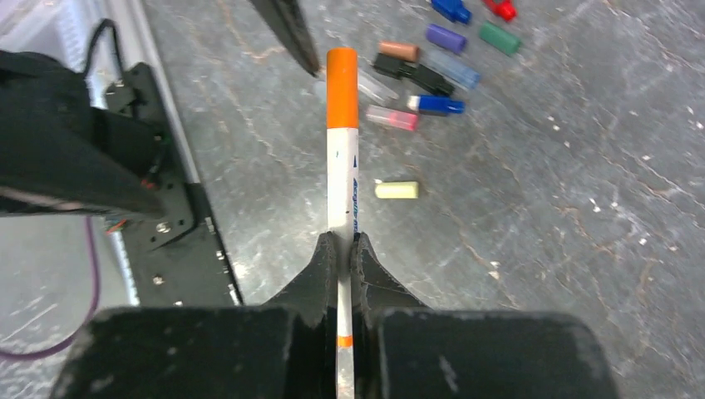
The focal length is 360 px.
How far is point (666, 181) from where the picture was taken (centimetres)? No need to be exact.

22

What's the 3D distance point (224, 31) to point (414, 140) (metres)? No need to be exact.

0.23

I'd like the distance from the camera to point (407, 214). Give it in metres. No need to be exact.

0.28

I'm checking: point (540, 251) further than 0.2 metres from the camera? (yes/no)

yes

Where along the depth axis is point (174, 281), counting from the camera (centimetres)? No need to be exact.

35

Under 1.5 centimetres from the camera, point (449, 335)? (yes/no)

no

